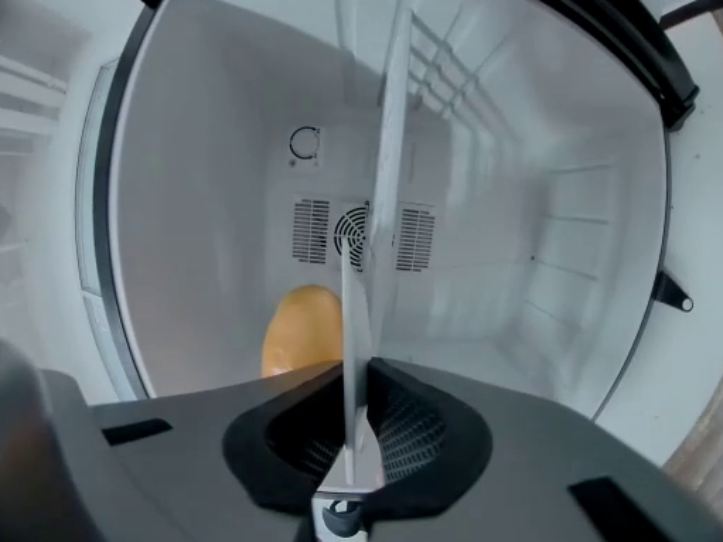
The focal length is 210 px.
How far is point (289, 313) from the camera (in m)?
0.125
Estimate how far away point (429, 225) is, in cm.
29.0
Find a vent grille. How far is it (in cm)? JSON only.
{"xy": [313, 212], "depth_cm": 27.8}
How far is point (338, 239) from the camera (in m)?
0.285
